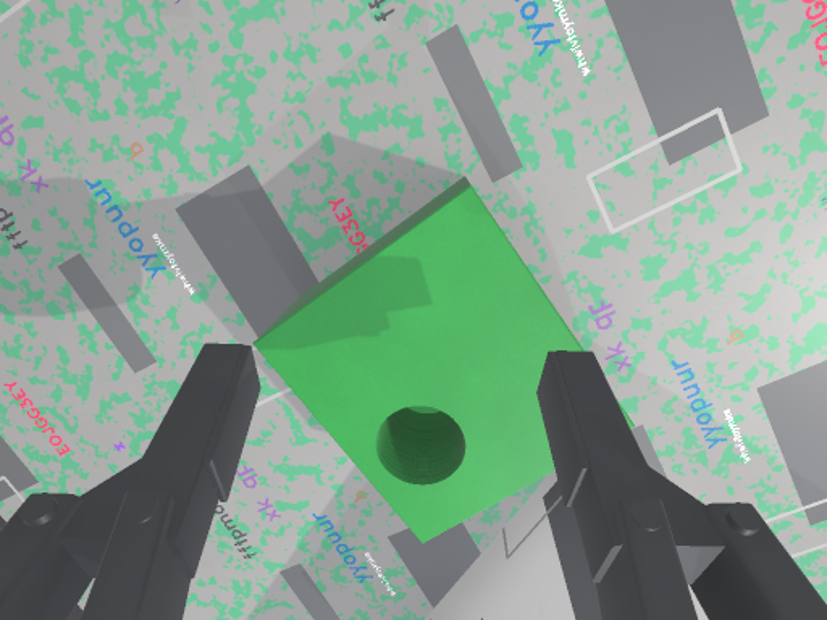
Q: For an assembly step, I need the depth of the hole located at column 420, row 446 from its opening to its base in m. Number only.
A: 0.048
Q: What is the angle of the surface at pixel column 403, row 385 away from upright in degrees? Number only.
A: 90
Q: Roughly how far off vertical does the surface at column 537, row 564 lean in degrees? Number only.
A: 0
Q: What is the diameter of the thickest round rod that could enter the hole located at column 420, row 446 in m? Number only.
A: 0.029
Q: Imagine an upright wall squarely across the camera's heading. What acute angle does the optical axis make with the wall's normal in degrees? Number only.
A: 72
